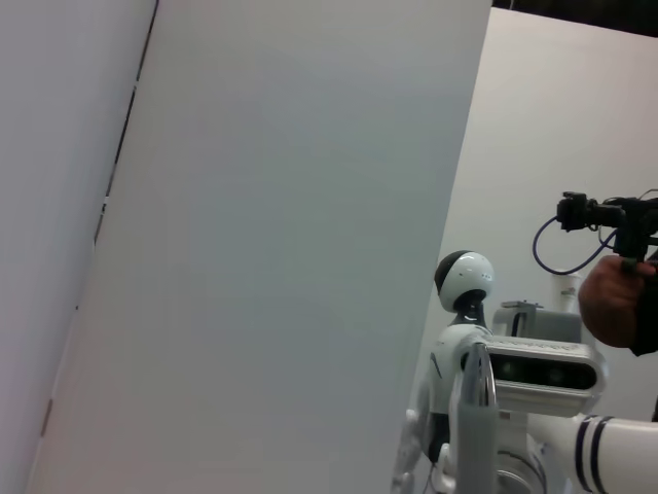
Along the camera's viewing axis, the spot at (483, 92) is 2.691 meters out.
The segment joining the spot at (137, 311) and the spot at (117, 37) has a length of 0.303 meters.
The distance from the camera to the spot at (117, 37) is 0.665 meters.
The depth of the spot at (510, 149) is 2.653 meters.
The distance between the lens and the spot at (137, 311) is 0.734 meters.
